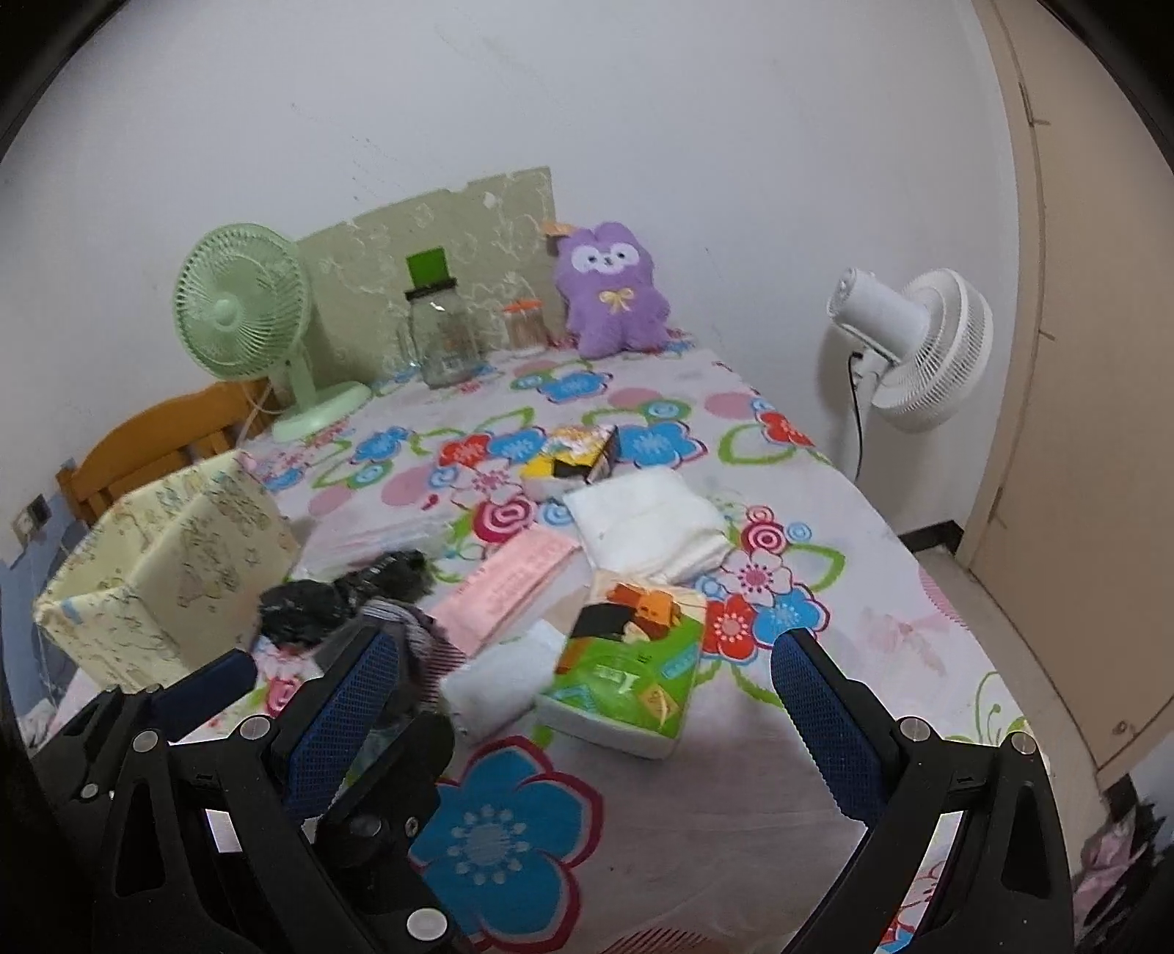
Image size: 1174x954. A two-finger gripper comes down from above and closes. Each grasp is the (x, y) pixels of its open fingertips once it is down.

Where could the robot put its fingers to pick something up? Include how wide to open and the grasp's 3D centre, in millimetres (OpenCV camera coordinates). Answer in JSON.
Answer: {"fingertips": [[545, 650], [735, 712]], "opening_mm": 88, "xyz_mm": [21, 74, 176]}

